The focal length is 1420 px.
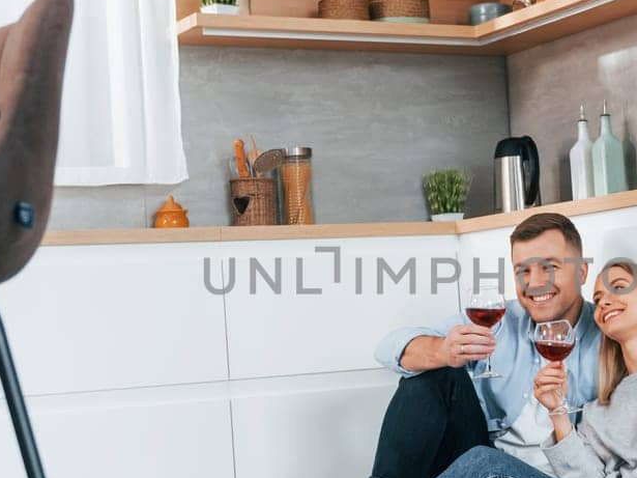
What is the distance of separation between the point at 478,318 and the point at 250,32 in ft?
5.33

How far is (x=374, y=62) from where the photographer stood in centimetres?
468

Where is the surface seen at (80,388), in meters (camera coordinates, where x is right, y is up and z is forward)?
(-0.59, -0.37, 3.56)

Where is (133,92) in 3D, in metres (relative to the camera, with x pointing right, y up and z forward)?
(-0.54, 0.42, 4.20)

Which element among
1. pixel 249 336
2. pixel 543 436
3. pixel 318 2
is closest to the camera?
pixel 543 436

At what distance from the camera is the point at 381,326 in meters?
3.96

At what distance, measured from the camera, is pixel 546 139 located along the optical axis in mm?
4668

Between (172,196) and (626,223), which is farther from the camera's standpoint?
(172,196)

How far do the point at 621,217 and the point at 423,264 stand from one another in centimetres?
81

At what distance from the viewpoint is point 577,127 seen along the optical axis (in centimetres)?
449

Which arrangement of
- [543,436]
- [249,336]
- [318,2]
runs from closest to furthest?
[543,436] → [249,336] → [318,2]

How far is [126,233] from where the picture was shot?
3.64m

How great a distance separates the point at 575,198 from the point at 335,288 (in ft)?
2.95

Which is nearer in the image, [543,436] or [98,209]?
[543,436]

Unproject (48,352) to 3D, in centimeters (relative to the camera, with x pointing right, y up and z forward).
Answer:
(-66, -28, 353)

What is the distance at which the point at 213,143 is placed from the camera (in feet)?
14.5

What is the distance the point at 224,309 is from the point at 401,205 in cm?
109

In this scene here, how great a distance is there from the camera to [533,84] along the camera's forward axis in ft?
15.5

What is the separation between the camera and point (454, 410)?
127 inches

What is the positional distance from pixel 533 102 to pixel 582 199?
1108mm

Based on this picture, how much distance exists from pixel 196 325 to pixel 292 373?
12.0 inches

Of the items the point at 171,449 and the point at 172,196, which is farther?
the point at 172,196

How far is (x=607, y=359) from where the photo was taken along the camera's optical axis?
3089mm
